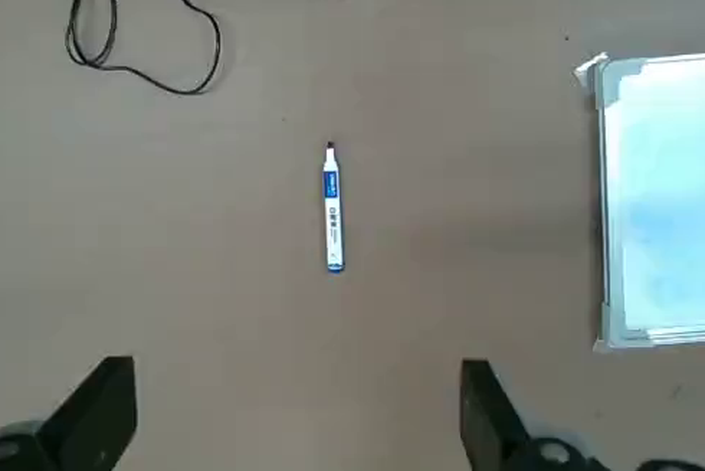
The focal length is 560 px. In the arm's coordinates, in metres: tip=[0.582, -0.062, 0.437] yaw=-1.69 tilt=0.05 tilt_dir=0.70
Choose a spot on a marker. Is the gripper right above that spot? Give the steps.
Marker: at (330, 172)
Spot straight below the gripper: (344, 196)
Error right in the image ≈ -0.015 m
Error up in the image ≈ 0.025 m
Image right, in the arm's axes = (cos(yaw), sin(yaw)) = (cos(-1.69), sin(-1.69)) = (-0.119, -0.993)
Image up, in the arm's axes = (-sin(yaw), cos(yaw)) = (0.993, -0.119)
Move = error right · image right + error up · image up = -0.015 · (-0.119, -0.993) + 0.025 · (0.993, -0.119) = (0.027, 0.012) m
Goal = tip + move = (0.582, -0.062) + (0.027, 0.012) = (0.609, -0.050) m
Length of the move = √(0.027² + 0.012²) = 0.030 m
Lined up (within 0.02 m)? 0.030 ≥ 0.02, so no
